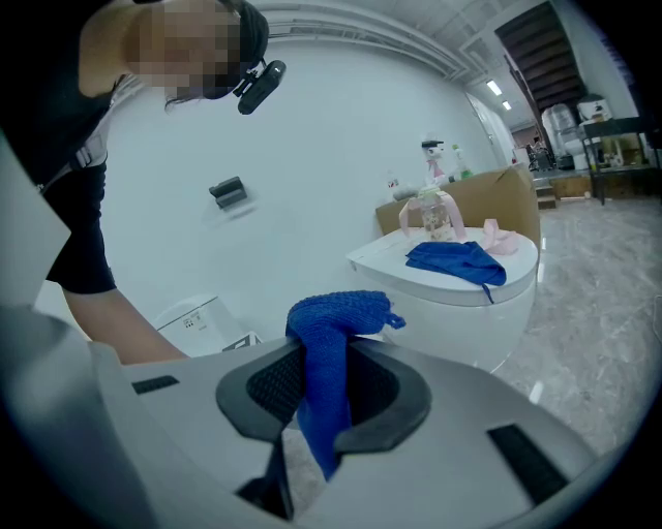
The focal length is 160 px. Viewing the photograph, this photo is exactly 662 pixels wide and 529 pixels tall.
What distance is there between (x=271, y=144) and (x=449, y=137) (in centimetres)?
199.5

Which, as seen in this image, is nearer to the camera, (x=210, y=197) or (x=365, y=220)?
(x=210, y=197)

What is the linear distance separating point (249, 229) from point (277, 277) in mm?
317

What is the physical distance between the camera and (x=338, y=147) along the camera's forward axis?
3.062 ft

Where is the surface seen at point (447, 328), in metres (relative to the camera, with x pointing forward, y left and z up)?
(0.311, -0.290, -0.164)

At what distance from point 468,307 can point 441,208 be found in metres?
0.289

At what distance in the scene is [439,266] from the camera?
33.6cm

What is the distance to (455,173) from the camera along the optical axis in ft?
2.039

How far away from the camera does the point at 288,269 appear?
2.952 feet

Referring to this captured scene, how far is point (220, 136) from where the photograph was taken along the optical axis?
0.704 m

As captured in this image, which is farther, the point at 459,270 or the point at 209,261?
the point at 209,261

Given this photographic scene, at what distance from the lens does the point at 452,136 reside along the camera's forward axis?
130.8 cm

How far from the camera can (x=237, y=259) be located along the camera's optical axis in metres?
0.812

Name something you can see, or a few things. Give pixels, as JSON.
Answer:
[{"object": "cloth", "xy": [329, 356]}]

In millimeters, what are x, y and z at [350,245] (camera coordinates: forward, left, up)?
(1004, -138, 103)

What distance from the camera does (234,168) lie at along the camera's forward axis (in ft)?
2.486

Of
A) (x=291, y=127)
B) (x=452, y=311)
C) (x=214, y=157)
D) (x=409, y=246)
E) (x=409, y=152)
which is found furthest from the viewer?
(x=409, y=152)

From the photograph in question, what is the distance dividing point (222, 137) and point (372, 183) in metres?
1.047
